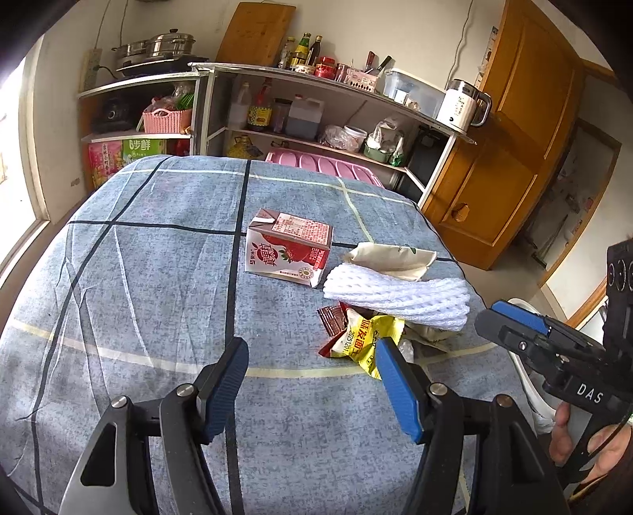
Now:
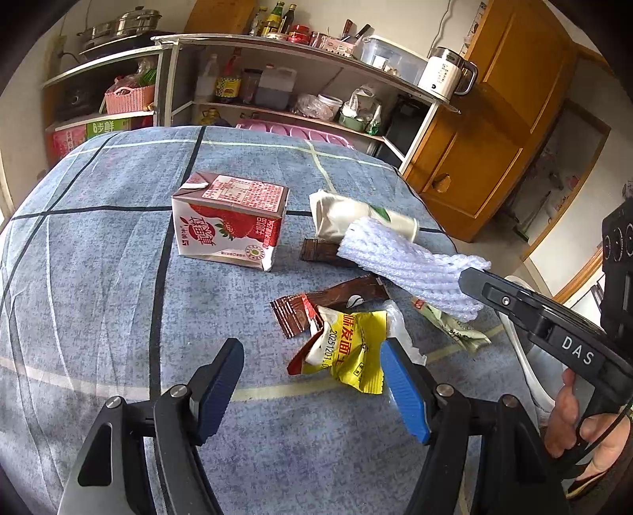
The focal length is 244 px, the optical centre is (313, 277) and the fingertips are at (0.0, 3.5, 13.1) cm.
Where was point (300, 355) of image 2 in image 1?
[327, 347]
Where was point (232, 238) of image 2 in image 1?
[290, 261]
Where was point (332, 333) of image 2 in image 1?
[351, 333]
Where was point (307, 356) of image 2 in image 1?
[333, 348]
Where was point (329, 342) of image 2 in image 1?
[348, 339]
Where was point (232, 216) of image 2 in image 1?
[293, 246]
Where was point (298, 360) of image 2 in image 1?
[326, 351]
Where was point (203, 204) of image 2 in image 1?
[272, 235]
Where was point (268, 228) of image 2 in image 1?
[319, 256]
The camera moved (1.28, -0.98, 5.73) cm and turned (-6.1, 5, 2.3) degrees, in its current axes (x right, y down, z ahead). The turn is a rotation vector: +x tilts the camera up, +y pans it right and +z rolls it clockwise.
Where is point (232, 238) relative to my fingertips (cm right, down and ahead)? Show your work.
In image 1: (290, 261)
Lens distortion: too large to triangulate
Depth by eye ≈ 14.7 cm
Right of the camera ≈ -5.2 cm
Down from the camera ≈ -2.4 cm
Offset = (right, down, depth) − fingertips = (-5.2, -2.4, 14.7) − (0.0, 3.5, 13.1) = (-5.2, -5.9, 1.6) cm
Between the fingers? no
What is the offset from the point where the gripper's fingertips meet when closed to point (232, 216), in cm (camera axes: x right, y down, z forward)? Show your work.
In image 1: (293, 246)
Lens distortion: too large to triangulate
Depth by eye ≈ 13.4 cm
Right of the camera ≈ -4.8 cm
Down from the camera ≈ -3.5 cm
Offset = (right, down, depth) − fingertips = (-4.8, -3.5, 13.4) − (0.0, 3.5, 13.1) = (-4.8, -7.0, 0.3) cm
Between the fingers? no
